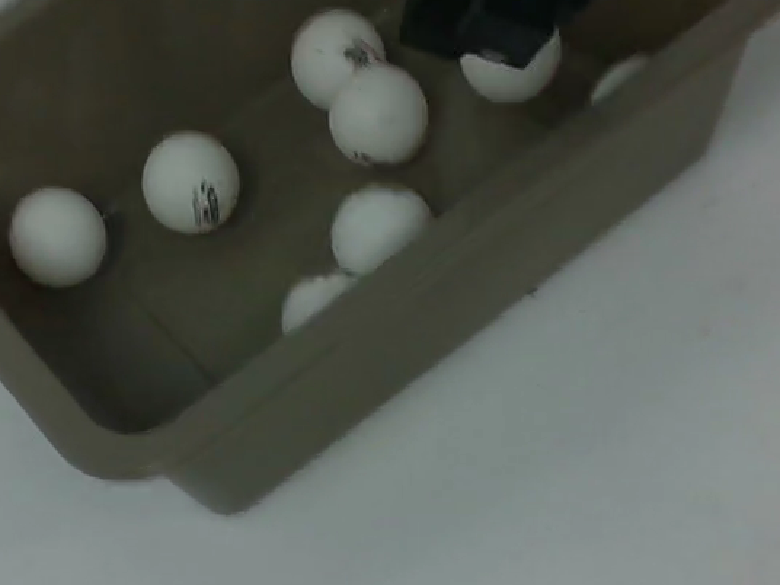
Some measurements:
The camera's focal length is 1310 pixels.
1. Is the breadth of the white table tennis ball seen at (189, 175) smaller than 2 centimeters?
no
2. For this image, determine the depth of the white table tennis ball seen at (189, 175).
20.9 inches
